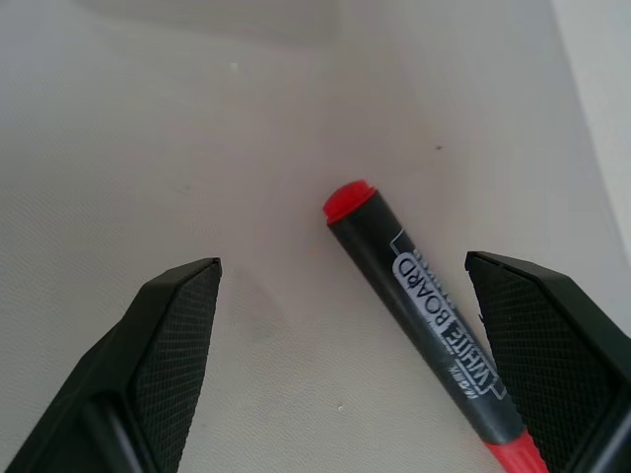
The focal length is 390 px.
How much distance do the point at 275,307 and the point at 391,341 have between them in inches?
1.60

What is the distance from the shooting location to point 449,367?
0.120 meters

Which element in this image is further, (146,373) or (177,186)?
(177,186)

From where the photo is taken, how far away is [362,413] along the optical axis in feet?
0.391

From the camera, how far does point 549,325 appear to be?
0.069 metres

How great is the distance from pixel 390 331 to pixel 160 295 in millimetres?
79

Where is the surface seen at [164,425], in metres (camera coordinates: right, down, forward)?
(-0.025, 0.032, 0.066)

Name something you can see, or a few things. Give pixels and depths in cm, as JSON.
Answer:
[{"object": "red marker", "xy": [423, 296], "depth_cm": 11.8}]

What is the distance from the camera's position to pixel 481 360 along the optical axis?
121 mm

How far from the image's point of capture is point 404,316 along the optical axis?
4.70 inches

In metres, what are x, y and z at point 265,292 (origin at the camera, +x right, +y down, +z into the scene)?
(-0.013, 0.016, 0.113)

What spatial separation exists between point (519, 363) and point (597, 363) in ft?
0.070

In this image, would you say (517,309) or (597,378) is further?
(517,309)

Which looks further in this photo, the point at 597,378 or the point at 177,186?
the point at 177,186

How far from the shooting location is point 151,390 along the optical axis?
0.062 metres

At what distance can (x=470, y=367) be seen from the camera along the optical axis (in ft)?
0.391

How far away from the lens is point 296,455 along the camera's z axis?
0.357ft
